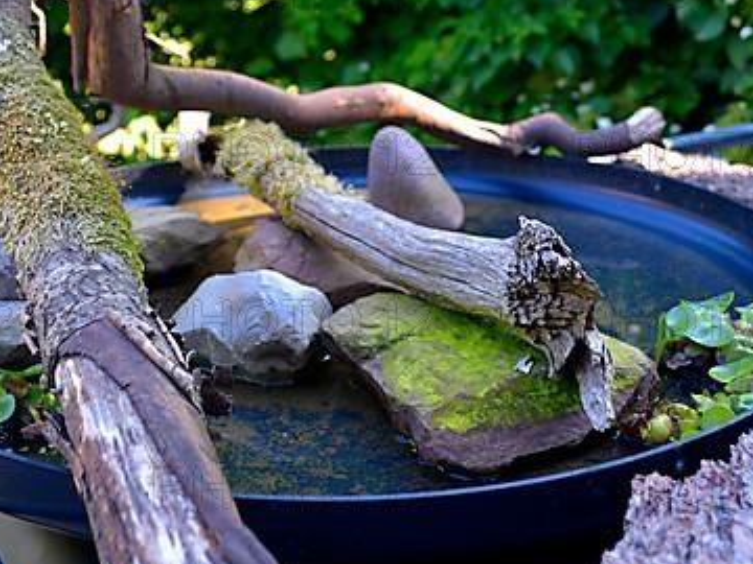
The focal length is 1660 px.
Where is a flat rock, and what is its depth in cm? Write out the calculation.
Position in the image: (471, 381)
Edge pixels: (329, 339), (622, 414)
Span in the image = √((622 - 329)² + (414 - 339)²) = 302 px
True span ≈ 17.5 cm
Distance from the camera = focal length × true span / span in the image = 1660 × 17.5 / 302 = 96.2 cm
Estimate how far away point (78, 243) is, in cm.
93.7
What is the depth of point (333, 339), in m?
1.035
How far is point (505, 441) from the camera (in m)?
0.929
